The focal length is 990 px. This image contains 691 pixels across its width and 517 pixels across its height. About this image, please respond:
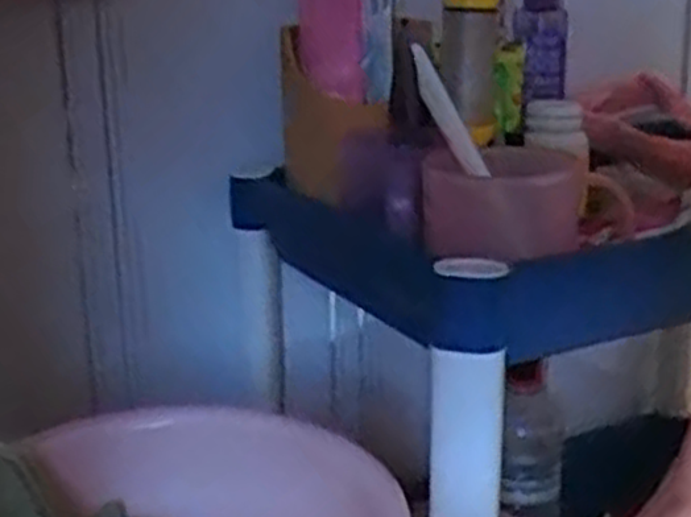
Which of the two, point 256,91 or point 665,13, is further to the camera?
point 665,13

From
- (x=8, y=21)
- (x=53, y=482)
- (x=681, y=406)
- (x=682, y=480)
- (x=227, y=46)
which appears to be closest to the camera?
(x=682, y=480)

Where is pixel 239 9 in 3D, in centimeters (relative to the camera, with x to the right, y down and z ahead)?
(-8.3, -19.3, 76.2)

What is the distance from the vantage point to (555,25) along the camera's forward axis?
2.542 ft

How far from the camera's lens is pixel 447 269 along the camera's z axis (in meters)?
0.491

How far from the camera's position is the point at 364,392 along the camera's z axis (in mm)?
824

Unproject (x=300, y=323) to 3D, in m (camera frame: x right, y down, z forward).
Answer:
(-0.037, 0.052, 0.798)

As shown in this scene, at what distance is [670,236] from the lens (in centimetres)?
56.8

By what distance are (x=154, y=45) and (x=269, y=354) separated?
256 mm

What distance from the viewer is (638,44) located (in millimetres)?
896

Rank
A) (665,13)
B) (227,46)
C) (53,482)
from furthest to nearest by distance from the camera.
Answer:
(665,13) > (227,46) > (53,482)

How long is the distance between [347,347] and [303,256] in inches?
9.78

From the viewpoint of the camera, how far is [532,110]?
0.705 m

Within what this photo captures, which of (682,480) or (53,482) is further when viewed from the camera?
(53,482)

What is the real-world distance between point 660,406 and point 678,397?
0.021m

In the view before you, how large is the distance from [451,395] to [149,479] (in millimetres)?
161

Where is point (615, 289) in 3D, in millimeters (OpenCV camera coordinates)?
(153, 17, 565)

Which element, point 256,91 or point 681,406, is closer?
point 256,91

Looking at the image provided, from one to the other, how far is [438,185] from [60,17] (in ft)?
1.031

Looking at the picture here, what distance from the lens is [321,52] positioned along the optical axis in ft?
2.214

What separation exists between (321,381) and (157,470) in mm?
304

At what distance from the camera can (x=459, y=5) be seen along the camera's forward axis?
62.5cm

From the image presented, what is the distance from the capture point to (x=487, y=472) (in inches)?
19.93
